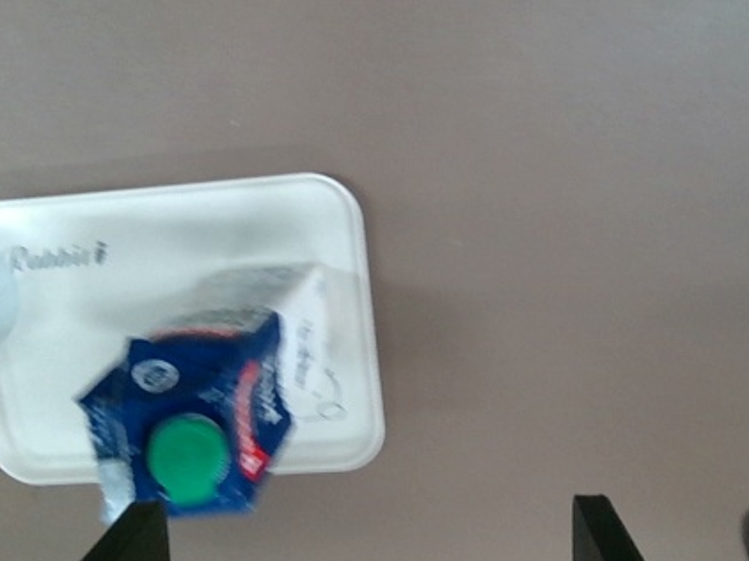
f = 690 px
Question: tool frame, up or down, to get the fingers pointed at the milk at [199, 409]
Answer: Down

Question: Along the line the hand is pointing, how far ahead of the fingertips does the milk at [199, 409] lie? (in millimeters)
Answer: Around 142 mm

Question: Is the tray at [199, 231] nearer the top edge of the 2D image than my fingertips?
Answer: Yes

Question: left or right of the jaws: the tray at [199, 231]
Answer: Left

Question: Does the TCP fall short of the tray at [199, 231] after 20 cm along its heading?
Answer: Yes

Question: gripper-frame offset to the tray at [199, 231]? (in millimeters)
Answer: Left by 139 mm, then up by 41 mm, then forward by 330 mm

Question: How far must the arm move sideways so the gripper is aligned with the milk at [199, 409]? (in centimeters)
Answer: Left by 8.5 cm

